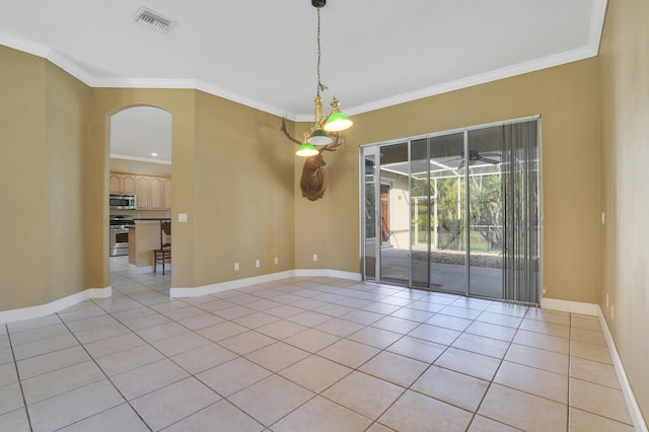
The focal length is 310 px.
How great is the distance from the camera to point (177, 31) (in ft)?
11.4

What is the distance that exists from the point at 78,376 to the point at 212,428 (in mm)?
1379

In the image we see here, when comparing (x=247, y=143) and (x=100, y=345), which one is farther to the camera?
(x=247, y=143)

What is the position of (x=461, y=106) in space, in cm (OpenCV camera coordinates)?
(211, -167, 469)

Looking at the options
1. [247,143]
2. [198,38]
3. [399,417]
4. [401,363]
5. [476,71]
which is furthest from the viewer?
[247,143]

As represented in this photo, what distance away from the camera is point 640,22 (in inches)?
71.9

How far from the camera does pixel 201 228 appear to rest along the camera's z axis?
4.86m

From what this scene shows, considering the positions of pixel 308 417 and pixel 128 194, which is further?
pixel 128 194

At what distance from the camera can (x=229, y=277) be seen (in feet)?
17.2

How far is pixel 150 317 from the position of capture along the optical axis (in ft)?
12.4

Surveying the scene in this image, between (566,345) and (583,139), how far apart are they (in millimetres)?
2489

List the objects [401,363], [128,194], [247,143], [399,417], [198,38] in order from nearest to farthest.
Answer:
1. [399,417]
2. [401,363]
3. [198,38]
4. [247,143]
5. [128,194]

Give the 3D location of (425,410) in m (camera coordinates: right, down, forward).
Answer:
(0.65, 1.25, 1.97)

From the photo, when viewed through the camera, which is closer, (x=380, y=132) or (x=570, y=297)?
(x=570, y=297)

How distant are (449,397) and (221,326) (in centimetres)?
246

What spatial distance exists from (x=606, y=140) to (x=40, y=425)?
5.17 m

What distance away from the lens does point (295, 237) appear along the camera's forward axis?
634 centimetres

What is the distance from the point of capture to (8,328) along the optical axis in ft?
11.1

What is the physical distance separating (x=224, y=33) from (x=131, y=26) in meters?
1.00

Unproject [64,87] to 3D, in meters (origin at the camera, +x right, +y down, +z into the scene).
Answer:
(-3.49, -1.72, 4.11)

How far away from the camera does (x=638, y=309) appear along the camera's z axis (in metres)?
1.85

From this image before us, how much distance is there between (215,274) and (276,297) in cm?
115

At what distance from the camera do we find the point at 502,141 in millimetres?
4332
